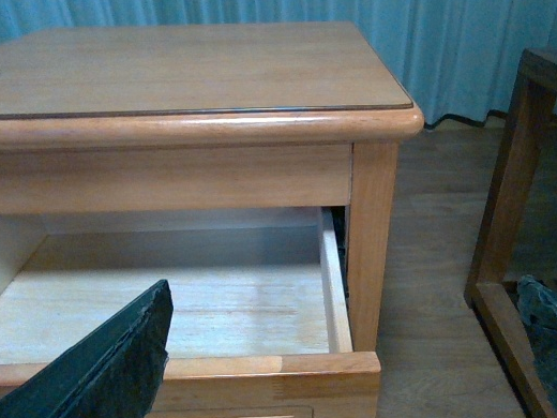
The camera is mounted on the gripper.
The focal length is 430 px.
Input: Identify the one closer to the camera: the point at (x=475, y=304) or the point at (x=227, y=166). Use a full sentence.
Output: The point at (x=475, y=304) and the point at (x=227, y=166) differ in depth, and the closer of them is the point at (x=227, y=166).
Input: Identify the one closer to the camera: the point at (x=503, y=23) or the point at (x=156, y=151). Use a full sentence.
Output: The point at (x=503, y=23) and the point at (x=156, y=151) differ in depth, and the closer of them is the point at (x=156, y=151).
Input: Identify the one closer to the camera: the point at (x=236, y=386) or the point at (x=452, y=293). Use a full sentence.
Output: The point at (x=236, y=386) and the point at (x=452, y=293) differ in depth, and the closer of them is the point at (x=236, y=386).
Input: How far is the point at (x=478, y=244) from me, looking through this camera? Use a full sentence.
Output: The point at (x=478, y=244) appears at a camera distance of 0.739 m.
